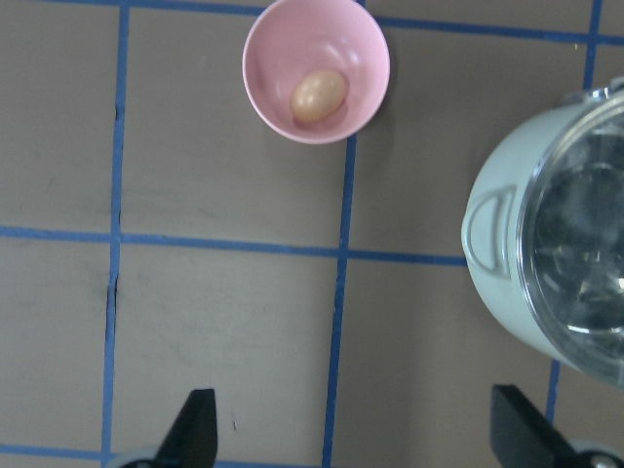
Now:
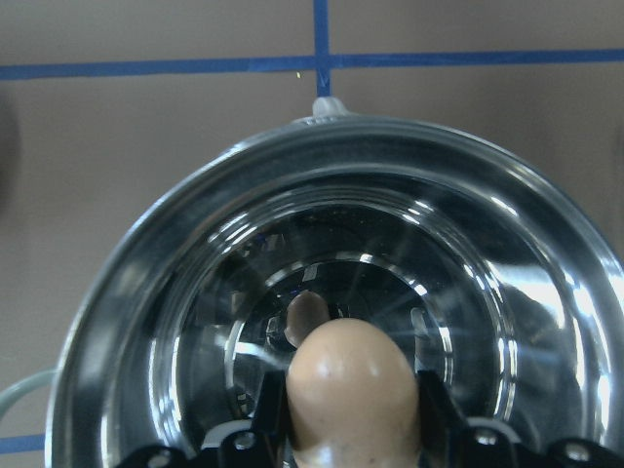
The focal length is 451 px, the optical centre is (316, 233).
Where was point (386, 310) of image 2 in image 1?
out of view
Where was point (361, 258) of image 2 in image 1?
out of view
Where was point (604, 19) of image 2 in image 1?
out of view
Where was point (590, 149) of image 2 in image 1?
out of view
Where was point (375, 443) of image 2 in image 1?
out of view
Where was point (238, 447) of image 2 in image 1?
on the gripper
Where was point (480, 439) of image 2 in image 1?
on the gripper
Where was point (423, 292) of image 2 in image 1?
out of view
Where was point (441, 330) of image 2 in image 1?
out of view
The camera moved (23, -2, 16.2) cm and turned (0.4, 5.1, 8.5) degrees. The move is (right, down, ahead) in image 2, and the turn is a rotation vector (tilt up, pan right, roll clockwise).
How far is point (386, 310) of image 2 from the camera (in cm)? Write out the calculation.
Same point in image 1: out of view, so can't triangulate
Depth ≈ 27.0 cm
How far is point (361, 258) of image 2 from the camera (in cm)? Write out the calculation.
Same point in image 1: out of view, so can't triangulate
Depth ≈ 26.4 cm
